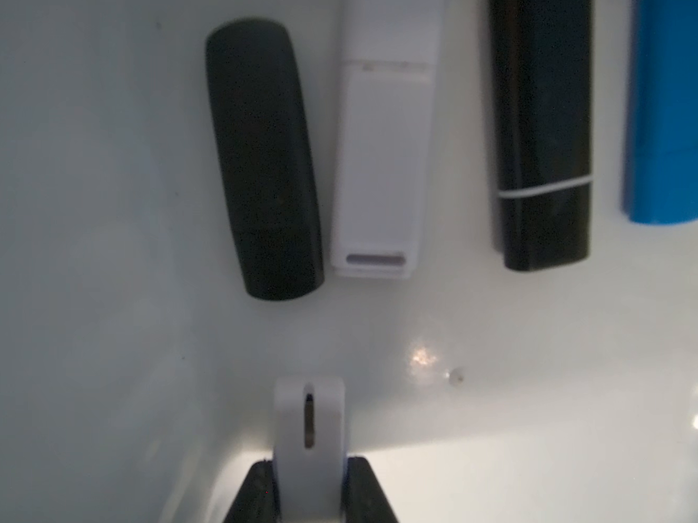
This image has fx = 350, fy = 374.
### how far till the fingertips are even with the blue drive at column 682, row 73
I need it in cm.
approximately 1.6 cm

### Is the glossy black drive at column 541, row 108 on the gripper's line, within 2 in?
no

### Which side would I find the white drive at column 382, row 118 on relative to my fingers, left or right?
right

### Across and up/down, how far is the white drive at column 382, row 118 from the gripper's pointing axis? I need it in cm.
1.4 cm to the right; 7.8 cm up

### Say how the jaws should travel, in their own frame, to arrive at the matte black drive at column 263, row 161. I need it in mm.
11 mm to the left; 70 mm up; 10 mm forward

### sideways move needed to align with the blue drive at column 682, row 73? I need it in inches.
2.9 in to the right

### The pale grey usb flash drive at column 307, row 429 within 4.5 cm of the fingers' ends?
yes

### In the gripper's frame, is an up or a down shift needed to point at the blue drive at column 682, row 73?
up

